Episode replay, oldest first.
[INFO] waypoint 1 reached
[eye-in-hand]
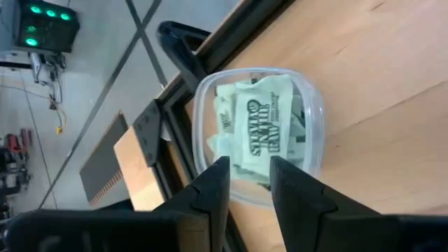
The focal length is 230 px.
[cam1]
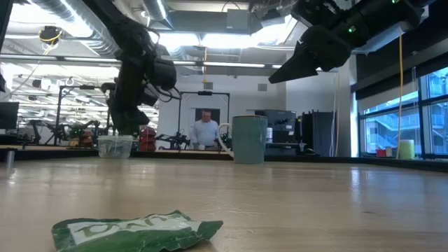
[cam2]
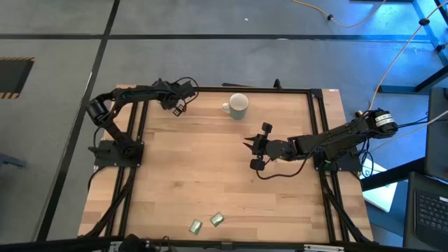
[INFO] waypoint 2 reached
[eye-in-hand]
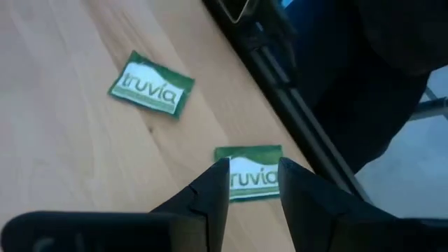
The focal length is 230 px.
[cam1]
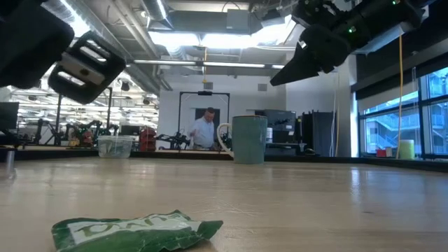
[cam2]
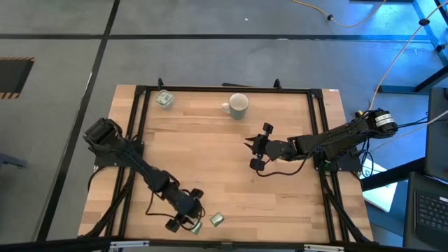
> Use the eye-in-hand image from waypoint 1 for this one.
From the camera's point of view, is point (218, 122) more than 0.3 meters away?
No
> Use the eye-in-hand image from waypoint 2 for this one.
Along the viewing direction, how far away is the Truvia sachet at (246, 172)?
That's 0.16 meters.
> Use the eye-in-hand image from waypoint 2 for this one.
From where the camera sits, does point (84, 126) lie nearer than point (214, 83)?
Yes
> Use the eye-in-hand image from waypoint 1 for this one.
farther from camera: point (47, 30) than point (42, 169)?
No
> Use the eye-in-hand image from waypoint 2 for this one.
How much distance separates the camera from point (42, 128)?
It's about 0.14 meters away.
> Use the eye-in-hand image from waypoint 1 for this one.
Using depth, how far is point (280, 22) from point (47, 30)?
Around 3.02 meters, point to point.
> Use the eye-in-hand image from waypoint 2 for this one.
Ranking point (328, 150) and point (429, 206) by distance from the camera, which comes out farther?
It would be point (429, 206).
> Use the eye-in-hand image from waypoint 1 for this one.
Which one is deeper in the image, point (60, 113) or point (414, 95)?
Point (60, 113).
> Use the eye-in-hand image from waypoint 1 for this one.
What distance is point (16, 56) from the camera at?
Approximately 3.11 meters.
